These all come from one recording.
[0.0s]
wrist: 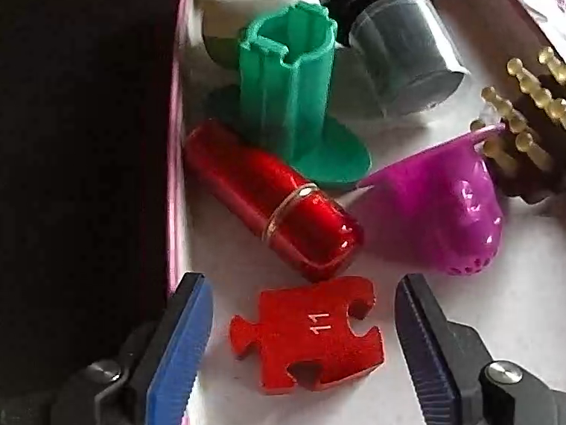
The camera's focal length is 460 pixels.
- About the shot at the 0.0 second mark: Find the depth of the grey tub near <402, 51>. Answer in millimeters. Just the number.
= 181
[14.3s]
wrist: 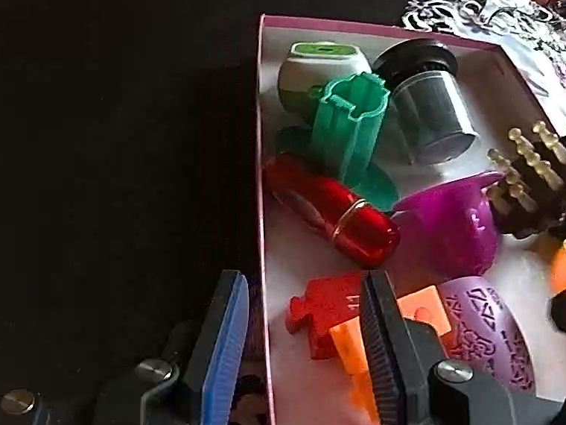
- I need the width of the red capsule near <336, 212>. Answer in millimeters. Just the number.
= 24
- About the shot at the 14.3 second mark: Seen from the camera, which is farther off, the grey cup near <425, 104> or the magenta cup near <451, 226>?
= grey cup
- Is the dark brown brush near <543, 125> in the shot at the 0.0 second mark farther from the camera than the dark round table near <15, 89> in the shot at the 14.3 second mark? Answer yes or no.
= no
